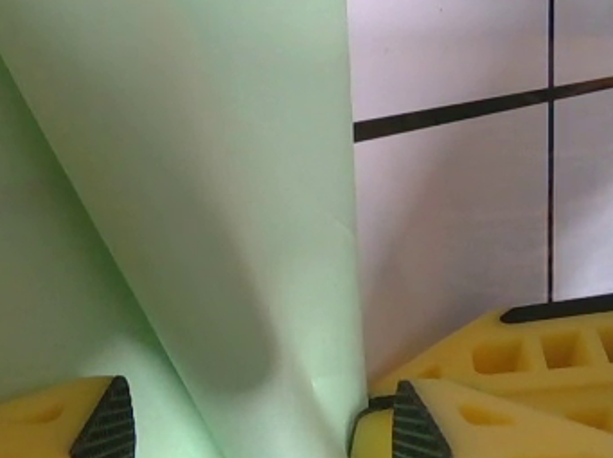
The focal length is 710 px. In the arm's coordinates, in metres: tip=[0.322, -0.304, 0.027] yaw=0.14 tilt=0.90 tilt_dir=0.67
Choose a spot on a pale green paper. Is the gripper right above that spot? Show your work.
Pale green paper: at (232, 246)
Going straight down, the gripper lands at: (176, 377)
Gap right in the image ≈ 0.011 m
Gap up in the image ≈ 0.018 m
Image right, in the arm's axes = (cos(yaw), sin(yaw)) = (cos(0.14), sin(0.14)) = (0.990, 0.140)
Image up, in the arm's axes = (-sin(yaw), cos(yaw)) = (-0.140, 0.990)
Move = gap right × image right + gap up × image up = 0.011 × (0.990, 0.140) + 0.018 × (-0.140, 0.990) = (0.008, 0.019) m
Goal = tip + move = (0.322, -0.304) + (0.008, 0.019) = (0.330, -0.285) m
Length of the move = √(0.008² + 0.019²) = 0.021 m
Lined up (within 0.02 m)? 0.021 ≥ 0.02, so no
